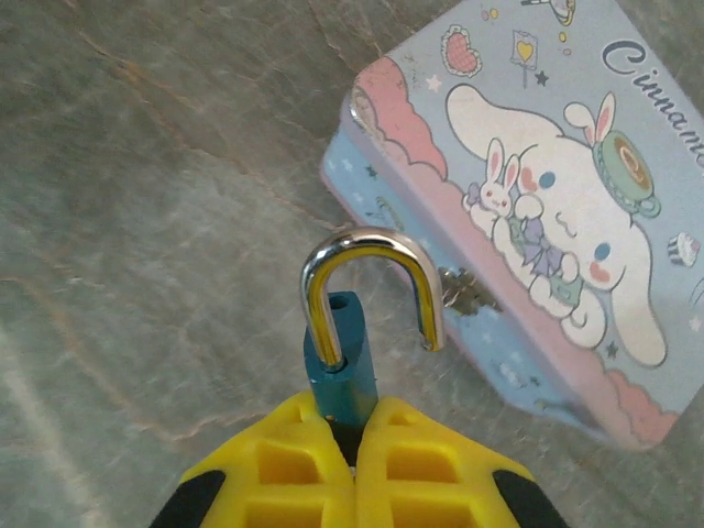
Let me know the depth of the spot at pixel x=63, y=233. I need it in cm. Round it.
Around 18 cm.
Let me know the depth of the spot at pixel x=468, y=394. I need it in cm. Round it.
Around 22 cm.
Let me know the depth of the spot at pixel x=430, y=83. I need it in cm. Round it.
Around 15 cm.
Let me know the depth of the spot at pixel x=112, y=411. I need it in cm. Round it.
Around 18 cm.
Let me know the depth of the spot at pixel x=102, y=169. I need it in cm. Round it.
Around 19 cm.
